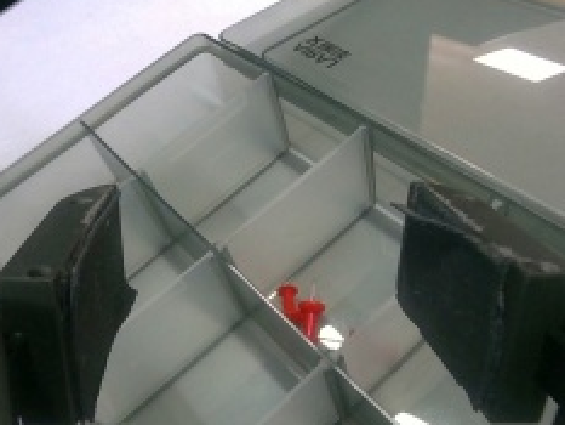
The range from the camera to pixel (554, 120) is 21.5 cm.
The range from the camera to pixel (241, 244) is 16.1 cm.
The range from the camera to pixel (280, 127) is 22.0 cm.
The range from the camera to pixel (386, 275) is 18.7 cm.
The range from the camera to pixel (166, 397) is 17.3 cm.
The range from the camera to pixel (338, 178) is 17.9 cm.
